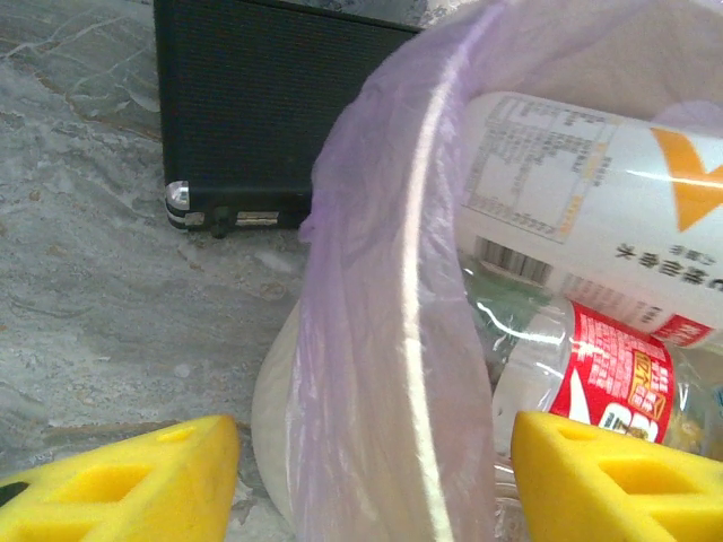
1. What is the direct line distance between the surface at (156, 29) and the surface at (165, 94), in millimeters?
65mm
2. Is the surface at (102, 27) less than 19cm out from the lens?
nope
